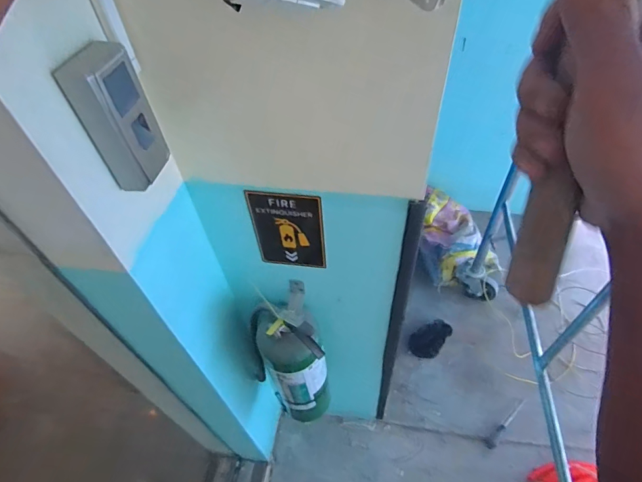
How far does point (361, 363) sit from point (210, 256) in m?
0.588

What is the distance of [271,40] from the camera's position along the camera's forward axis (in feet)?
1.569

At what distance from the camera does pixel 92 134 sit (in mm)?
437

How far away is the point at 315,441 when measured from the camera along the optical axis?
1378 mm

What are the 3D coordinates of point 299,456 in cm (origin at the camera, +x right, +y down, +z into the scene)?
(-7.0, 73.7, 134.9)

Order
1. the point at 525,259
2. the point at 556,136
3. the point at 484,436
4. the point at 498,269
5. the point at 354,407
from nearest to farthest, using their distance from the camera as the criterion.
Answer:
the point at 556,136 < the point at 525,259 < the point at 354,407 < the point at 484,436 < the point at 498,269

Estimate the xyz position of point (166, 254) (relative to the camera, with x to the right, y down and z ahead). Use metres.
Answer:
(-0.238, 0.020, 0.618)

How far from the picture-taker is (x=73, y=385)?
134.6cm

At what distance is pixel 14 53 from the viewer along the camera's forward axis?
34.0 cm

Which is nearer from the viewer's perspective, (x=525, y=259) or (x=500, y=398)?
(x=525, y=259)

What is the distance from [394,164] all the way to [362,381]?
804mm

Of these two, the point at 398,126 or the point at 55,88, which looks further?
the point at 398,126

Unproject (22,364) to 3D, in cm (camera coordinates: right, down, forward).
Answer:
(-99.2, 41.1, 136.2)

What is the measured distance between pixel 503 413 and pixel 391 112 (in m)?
1.305

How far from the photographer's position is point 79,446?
1.295 meters

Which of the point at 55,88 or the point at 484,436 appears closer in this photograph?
the point at 55,88

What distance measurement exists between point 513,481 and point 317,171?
1.255 metres

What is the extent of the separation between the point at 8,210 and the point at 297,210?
367 millimetres

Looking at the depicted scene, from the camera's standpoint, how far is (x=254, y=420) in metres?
1.151

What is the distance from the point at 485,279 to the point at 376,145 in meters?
1.237

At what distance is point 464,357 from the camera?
151.4 centimetres

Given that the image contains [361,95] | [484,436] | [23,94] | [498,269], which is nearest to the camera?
[23,94]

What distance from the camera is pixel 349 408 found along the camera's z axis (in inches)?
46.00
